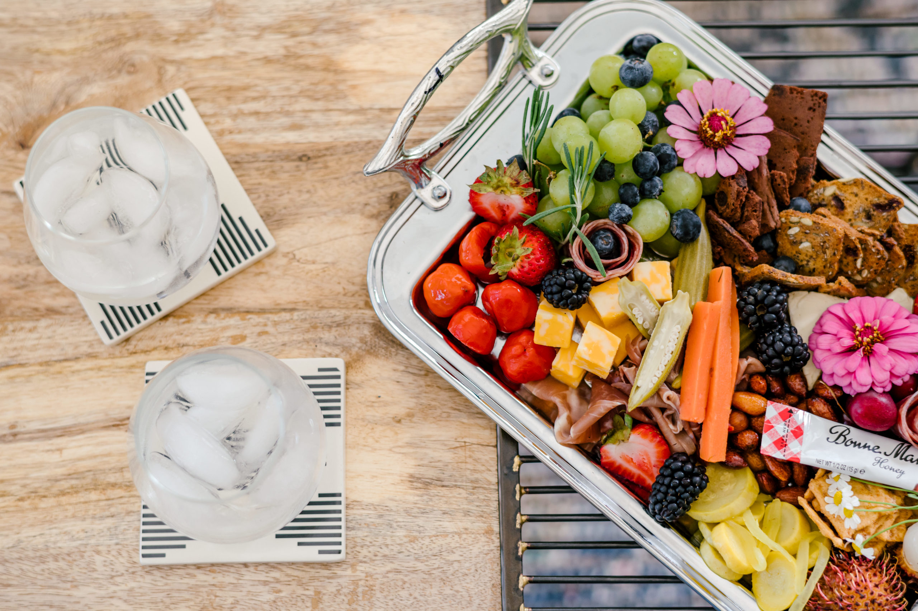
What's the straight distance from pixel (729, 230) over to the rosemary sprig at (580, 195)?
It comes to 8.4 cm.
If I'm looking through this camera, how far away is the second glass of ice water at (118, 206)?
The depth is 36.8 cm.
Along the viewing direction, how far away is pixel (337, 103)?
Somewhere near 43.9 cm.
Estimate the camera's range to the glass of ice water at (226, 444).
I'd say 34.2 cm.
